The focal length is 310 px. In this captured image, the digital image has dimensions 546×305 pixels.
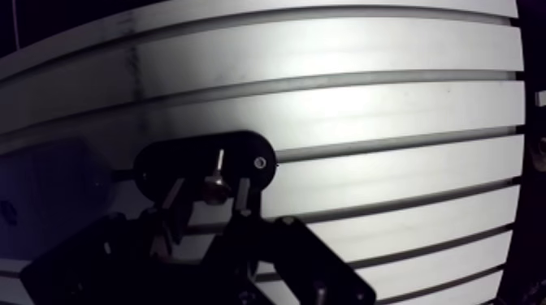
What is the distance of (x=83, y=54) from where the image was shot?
0.673ft

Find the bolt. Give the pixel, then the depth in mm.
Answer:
(216, 180), 171 mm

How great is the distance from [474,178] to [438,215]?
0.05m

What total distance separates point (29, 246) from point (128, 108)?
12.6cm

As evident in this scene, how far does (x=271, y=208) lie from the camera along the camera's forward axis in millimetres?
229

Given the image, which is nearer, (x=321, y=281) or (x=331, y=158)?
(x=321, y=281)

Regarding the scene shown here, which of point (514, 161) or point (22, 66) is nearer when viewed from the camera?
point (22, 66)

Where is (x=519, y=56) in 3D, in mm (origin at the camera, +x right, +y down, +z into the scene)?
(226, -95, 202)

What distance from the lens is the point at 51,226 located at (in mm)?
160

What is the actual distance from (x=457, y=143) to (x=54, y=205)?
302mm

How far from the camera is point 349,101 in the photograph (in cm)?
21.1

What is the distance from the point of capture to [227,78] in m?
0.21

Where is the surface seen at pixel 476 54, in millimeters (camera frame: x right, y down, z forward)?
(169, -87, 203)

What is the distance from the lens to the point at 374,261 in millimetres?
248

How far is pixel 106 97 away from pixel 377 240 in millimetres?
241

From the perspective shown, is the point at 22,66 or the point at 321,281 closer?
the point at 321,281

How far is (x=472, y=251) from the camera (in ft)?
0.81

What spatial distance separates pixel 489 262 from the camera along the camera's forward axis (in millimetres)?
250
